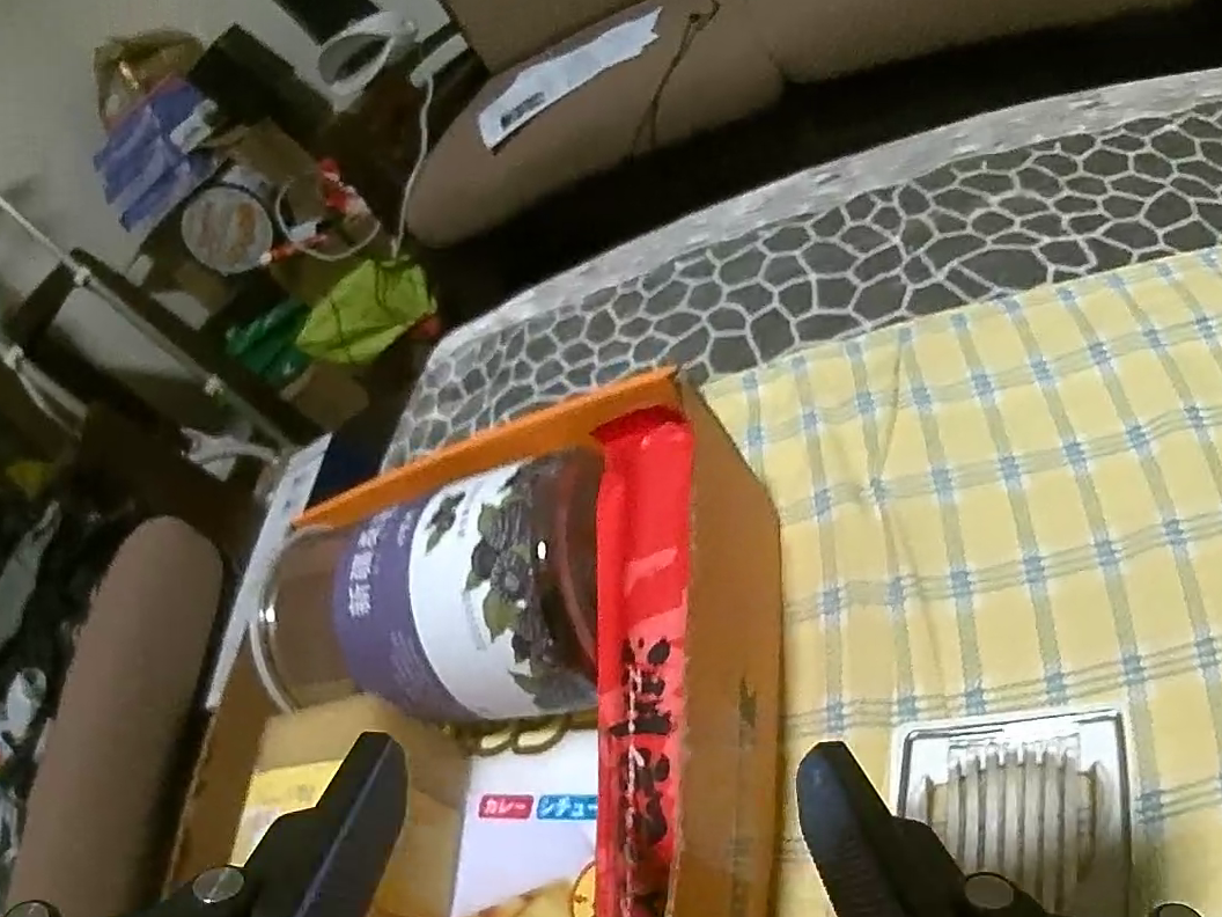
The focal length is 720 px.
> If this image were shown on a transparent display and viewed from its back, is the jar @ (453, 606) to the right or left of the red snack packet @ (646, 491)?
right
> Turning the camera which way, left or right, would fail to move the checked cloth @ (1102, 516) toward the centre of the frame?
left
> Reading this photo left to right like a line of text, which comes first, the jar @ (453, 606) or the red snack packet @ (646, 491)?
the jar
